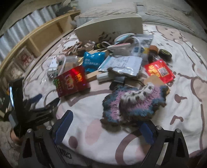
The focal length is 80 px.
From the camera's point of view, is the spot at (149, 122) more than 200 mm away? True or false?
false

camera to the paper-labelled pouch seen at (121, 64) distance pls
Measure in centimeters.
The camera is 17.2 cm from the paper-labelled pouch seen at (121, 64).

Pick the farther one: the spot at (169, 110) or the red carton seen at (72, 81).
That's the red carton seen at (72, 81).

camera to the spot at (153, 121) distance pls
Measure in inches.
It's roughly 4.2 in from the lens.

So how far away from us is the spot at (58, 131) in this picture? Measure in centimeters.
Approximately 6.4 cm.

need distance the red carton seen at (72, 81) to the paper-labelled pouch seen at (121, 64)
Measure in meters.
Roughly 0.118 m in a straight line.

